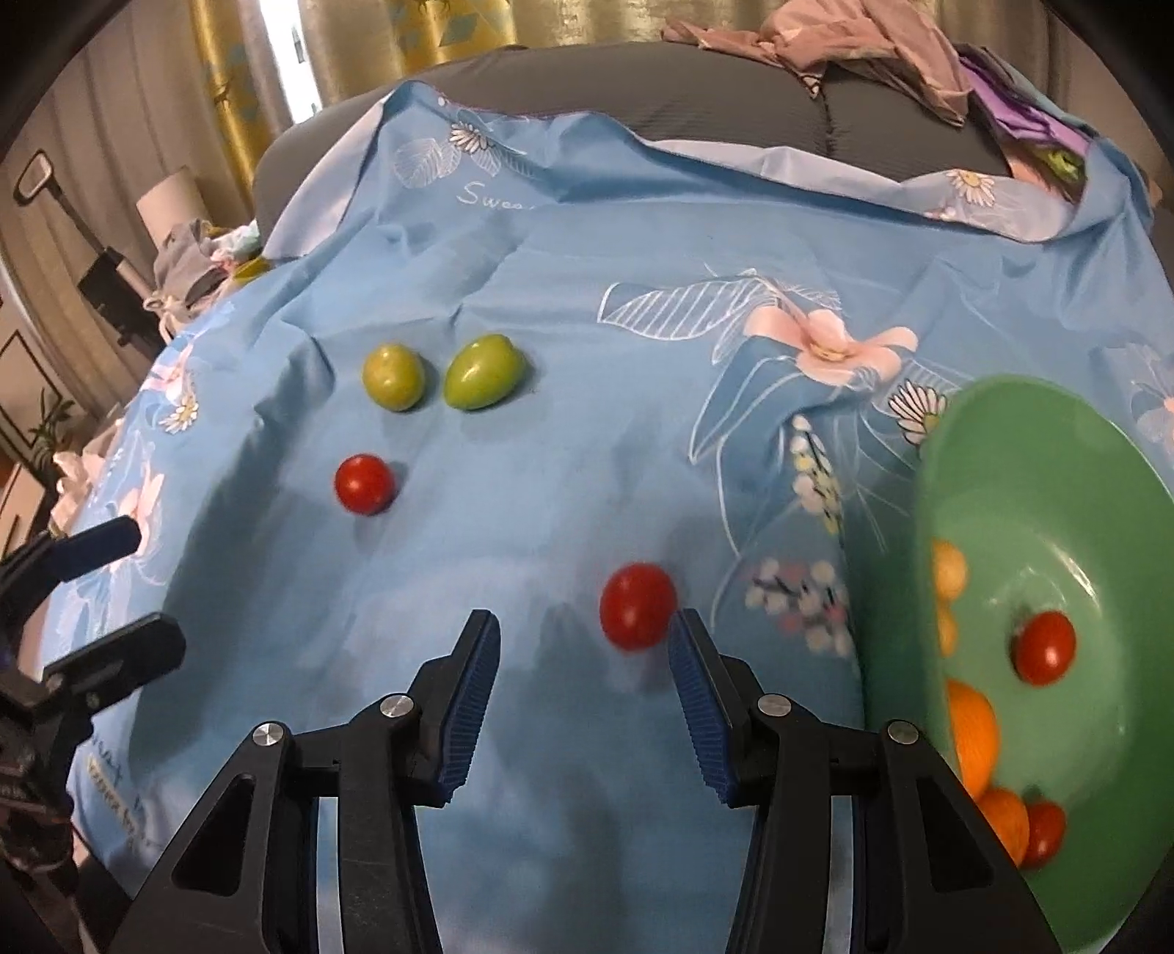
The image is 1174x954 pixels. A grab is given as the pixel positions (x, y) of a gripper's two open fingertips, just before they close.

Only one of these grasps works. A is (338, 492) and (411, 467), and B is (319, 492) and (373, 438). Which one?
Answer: A

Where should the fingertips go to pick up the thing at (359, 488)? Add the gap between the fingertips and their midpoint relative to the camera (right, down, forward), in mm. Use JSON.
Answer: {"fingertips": [[333, 529], [409, 461]], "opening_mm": 50, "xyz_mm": [-101, -4, 198]}

